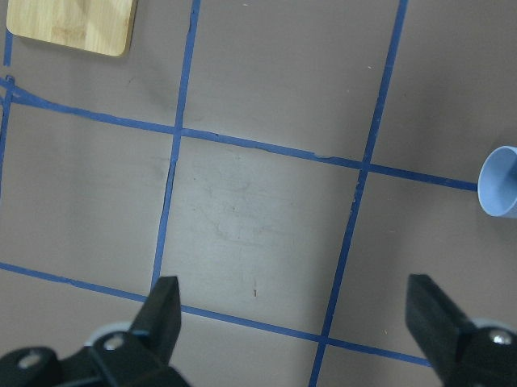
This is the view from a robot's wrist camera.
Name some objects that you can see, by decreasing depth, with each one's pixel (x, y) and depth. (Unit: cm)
- wooden cutting board: [102, 27]; 47.6 cm
- light blue cup: [497, 189]; 45.5 cm

